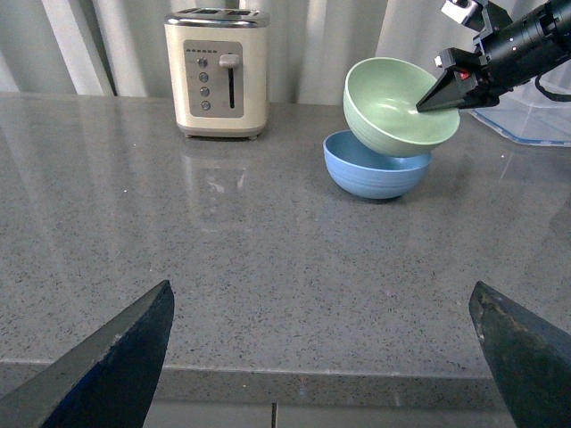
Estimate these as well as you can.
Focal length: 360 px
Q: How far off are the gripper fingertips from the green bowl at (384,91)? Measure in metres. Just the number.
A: 0.425
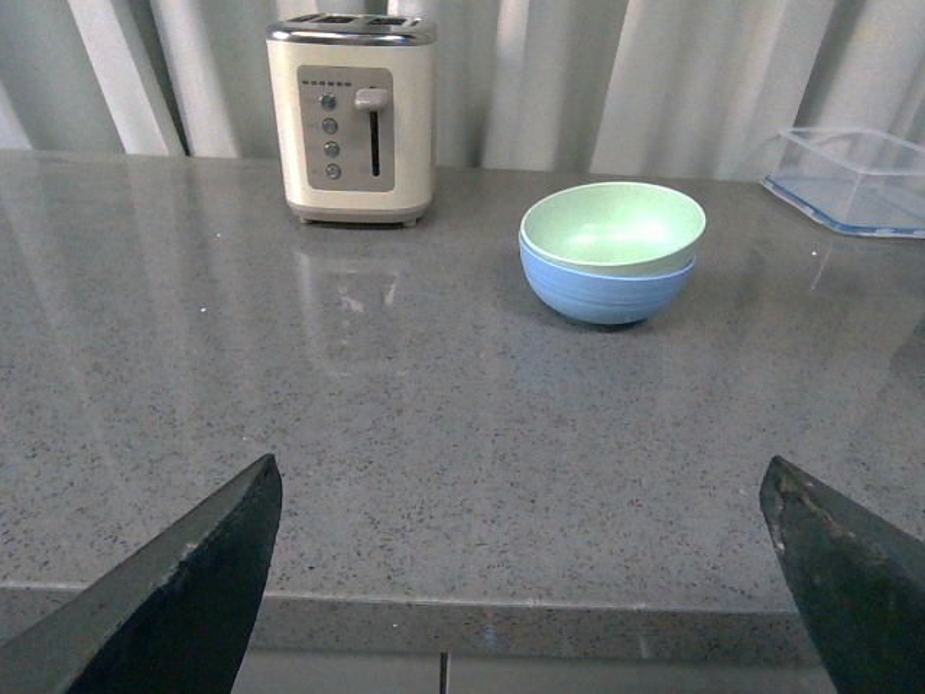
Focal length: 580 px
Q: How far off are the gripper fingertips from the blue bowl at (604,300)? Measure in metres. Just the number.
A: 0.320
